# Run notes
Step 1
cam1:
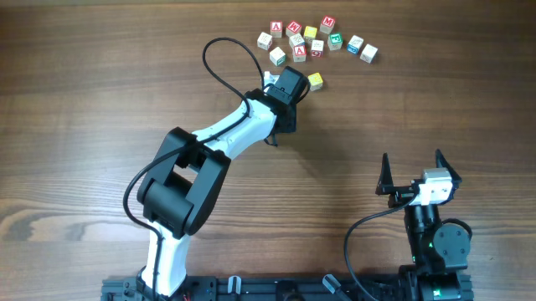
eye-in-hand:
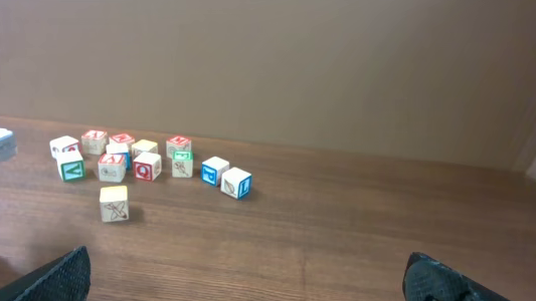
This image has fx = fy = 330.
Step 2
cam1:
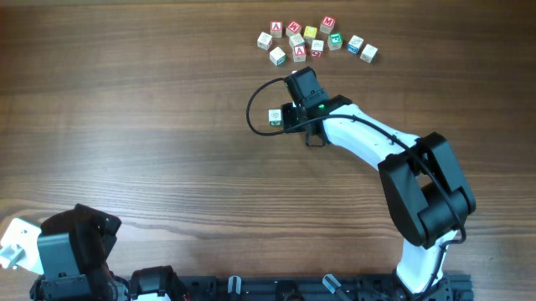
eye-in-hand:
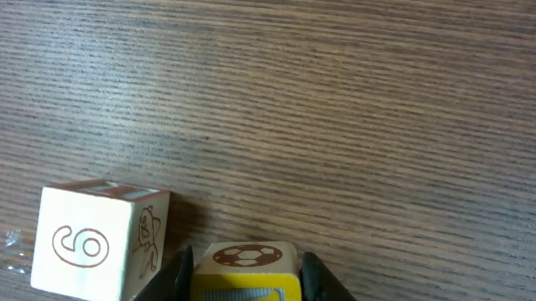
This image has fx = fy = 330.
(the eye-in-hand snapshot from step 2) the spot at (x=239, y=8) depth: 11.9 cm.
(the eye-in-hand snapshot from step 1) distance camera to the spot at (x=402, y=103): 61.8 cm.
